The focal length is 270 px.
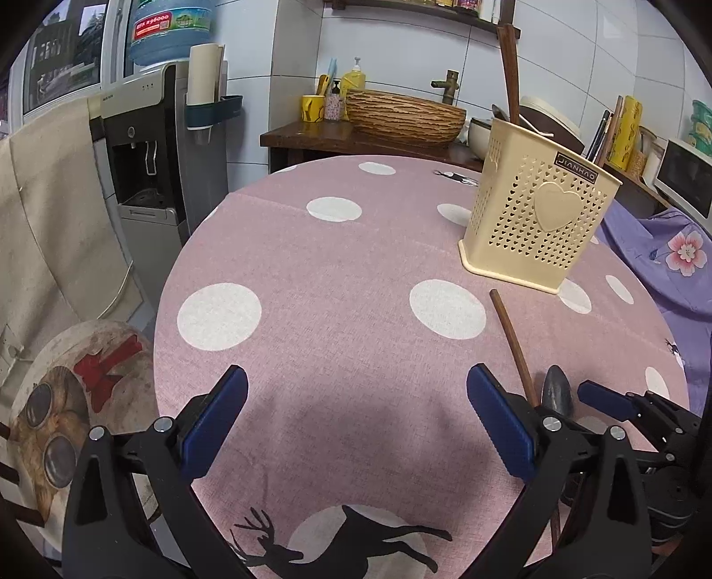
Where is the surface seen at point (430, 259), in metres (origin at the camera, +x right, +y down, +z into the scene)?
(0.077, -0.029, 0.274)

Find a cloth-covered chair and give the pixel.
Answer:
(53, 200)

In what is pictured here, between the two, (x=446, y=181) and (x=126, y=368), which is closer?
(x=126, y=368)

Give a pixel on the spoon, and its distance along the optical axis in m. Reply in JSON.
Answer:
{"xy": [556, 392], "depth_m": 0.148}

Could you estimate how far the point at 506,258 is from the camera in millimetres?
250

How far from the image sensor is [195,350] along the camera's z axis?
16.5cm

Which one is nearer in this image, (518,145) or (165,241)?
(518,145)

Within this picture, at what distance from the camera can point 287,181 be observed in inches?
15.38

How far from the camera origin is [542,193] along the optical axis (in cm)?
19.3

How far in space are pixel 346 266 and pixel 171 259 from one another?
2.497 ft

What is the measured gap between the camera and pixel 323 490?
11.3cm

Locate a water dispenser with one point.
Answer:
[147, 147]

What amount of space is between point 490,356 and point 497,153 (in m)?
0.176

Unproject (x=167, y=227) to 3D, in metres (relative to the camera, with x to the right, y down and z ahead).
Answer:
(-0.554, -0.176, 0.654)

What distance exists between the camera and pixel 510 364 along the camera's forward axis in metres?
0.184

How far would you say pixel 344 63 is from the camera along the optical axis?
83.2cm

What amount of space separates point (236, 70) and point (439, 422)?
95.6cm

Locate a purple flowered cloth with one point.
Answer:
[658, 249]

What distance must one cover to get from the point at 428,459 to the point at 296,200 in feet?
1.060

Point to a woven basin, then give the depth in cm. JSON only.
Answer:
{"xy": [405, 118], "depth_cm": 61.3}

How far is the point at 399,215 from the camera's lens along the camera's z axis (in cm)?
34.0

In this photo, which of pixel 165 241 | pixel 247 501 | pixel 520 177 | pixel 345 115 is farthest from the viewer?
pixel 345 115
